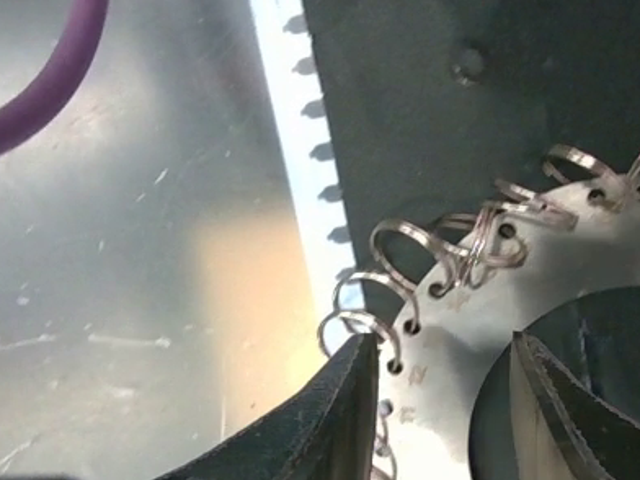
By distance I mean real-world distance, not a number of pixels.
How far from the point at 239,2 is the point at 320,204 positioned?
5.5cm

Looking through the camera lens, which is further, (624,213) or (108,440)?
(108,440)

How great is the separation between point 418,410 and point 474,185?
60mm

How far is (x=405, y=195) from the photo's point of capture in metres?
0.18

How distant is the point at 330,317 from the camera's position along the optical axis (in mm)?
189

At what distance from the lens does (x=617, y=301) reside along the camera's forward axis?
0.537 ft

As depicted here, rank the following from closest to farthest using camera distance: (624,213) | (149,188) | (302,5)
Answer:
(624,213) → (302,5) → (149,188)

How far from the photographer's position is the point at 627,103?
0.16 meters

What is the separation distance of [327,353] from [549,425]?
106 mm

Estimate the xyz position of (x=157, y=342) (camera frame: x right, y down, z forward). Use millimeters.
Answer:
(-44, 29, 209)

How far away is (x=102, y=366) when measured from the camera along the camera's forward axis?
21.6cm

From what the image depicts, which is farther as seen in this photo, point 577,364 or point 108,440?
point 108,440

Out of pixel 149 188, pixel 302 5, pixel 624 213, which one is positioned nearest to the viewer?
pixel 624 213

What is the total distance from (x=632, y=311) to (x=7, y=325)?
17.7 cm

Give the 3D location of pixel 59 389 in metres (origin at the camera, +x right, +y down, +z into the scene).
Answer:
(-0.075, 0.044, 0.222)

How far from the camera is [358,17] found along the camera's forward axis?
174 millimetres

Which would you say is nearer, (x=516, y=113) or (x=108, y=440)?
(x=516, y=113)

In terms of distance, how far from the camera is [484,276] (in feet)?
0.56

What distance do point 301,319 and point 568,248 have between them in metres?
0.07

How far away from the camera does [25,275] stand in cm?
22.0

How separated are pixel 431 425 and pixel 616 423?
0.10 metres

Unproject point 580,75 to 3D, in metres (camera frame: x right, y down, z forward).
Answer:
(0.061, -0.039, 0.160)

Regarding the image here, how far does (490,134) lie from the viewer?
16.7cm
